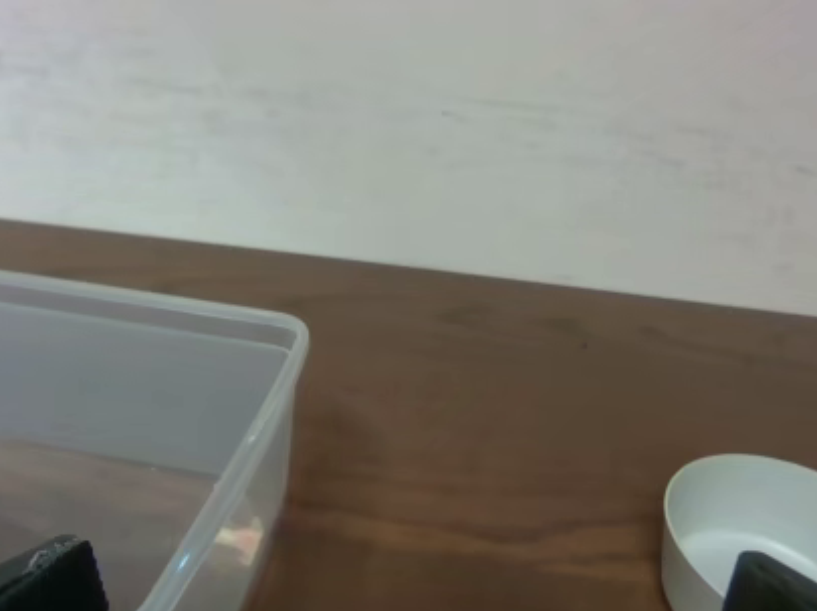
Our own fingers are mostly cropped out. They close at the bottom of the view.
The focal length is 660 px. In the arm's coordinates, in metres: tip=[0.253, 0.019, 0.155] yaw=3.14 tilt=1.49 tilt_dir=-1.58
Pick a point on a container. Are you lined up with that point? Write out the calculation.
Container: at (9, 410)
Going straight down, the gripper lands: below the picture
Offset right in the picture ≈ -0.209 m
Offset up in the picture ≈ 0.227 m
Picture right, in the arm's axes = (cos(yaw), sin(yaw)) = (cos(3.14), sin(3.14)) = (-1.000, 0.002)
Picture up, in the arm's axes = (-sin(yaw), cos(yaw)) = (-0.002, -1.000)
Move = offset right × picture right + offset up × picture up = -0.209 × (-1.000, 0.002) + 0.227 × (-0.002, -1.000) = (0.209, -0.227) m
Target = tip + move = (0.253, 0.019) + (0.209, -0.227) = (0.462, -0.208) m
Length of the move = √(0.209² + (-0.227)²) = 0.309 m
Lined up (within 0.02 m)? 0.309 ≥ 0.02, so no
